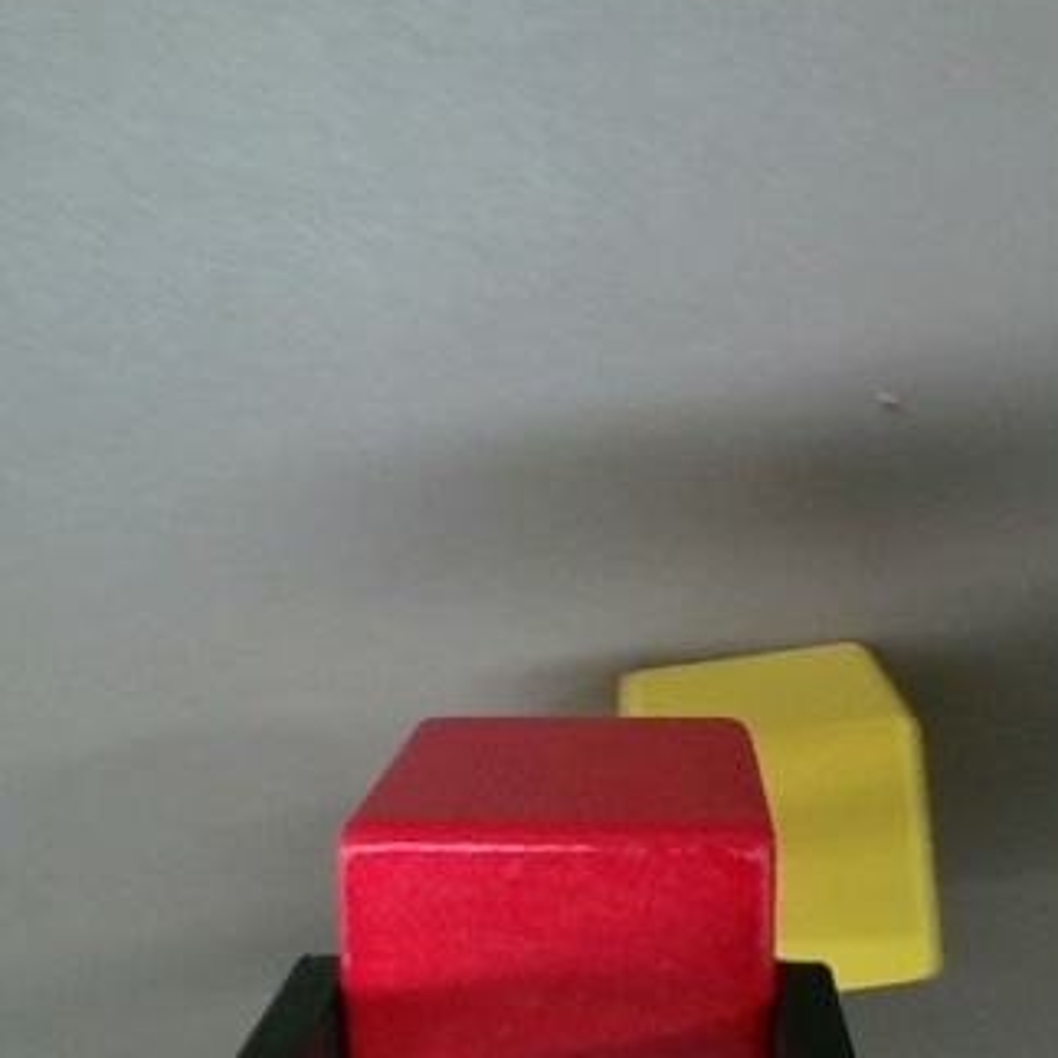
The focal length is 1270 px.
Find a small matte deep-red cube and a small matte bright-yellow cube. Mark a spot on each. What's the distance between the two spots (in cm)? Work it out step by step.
Small matte deep-red cube: pixel (561, 964), depth ≈ 14.1 cm
Small matte bright-yellow cube: pixel (823, 804), depth ≈ 20.9 cm
Offset across the image ≈ 3.9 cm
Depth offset = 20.9 - 14.1 = 6.8 cm
Straight-line distance = sqrt(offset across the image^2 + depth offset^2) = sqrt(3.9^2 + 6.8^2) = 7.8 cm
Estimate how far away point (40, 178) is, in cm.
23.1
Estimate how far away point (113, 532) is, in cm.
24.5
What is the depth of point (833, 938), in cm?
20.9
